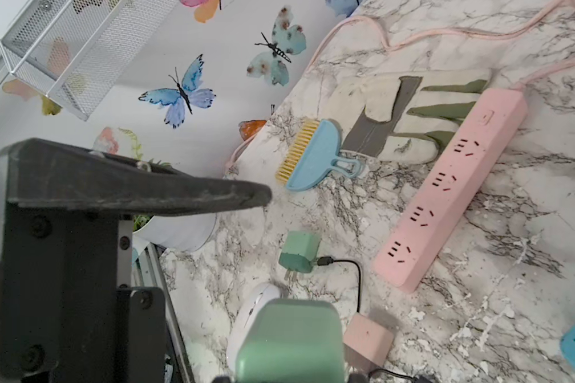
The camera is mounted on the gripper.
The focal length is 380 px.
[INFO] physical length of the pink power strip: 8.9 in
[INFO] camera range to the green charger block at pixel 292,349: 3.2 in
